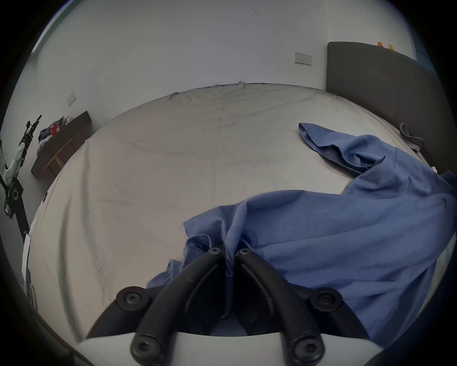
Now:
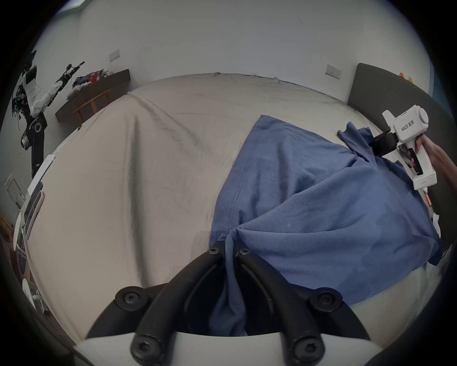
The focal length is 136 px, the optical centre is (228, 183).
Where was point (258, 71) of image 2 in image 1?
[219, 79]
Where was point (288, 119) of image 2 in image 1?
[258, 169]
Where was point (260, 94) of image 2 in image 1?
[215, 116]
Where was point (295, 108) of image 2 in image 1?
[269, 128]
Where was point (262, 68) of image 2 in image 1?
[223, 74]
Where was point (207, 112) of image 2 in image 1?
[125, 192]
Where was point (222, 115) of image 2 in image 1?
[139, 199]
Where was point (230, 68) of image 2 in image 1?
[188, 85]
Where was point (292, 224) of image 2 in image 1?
moved
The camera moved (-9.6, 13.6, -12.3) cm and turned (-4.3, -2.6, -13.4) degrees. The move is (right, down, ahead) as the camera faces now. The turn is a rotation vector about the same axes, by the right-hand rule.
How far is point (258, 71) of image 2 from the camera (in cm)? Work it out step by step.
In image 1: (219, 79)
Lens distortion: too large to triangulate
Depth by eye ≈ 87.6 cm
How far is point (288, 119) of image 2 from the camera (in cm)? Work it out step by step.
In image 1: (258, 169)
Lens distortion: too large to triangulate
Depth by eye ≈ 28.9 cm
